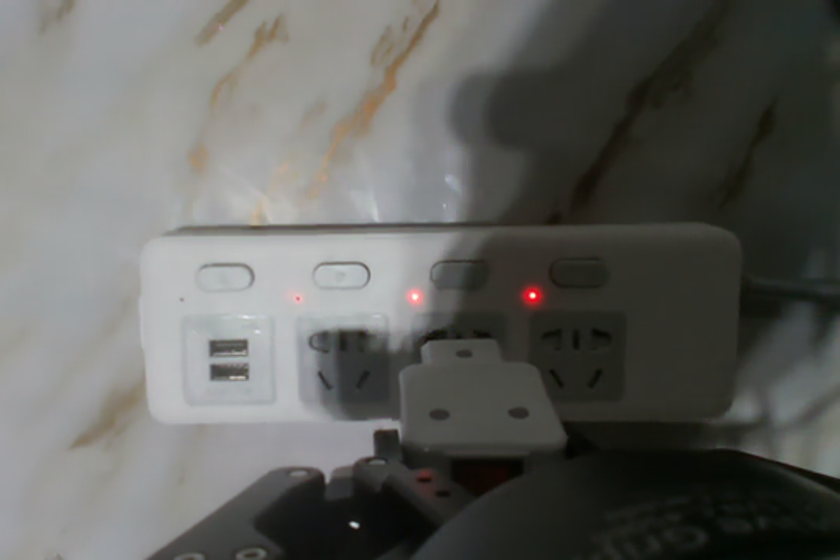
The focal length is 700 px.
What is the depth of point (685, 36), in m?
0.27
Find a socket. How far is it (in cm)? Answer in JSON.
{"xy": [576, 336], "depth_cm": 25.2}
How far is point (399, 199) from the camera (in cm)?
27.8
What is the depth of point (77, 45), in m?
0.27
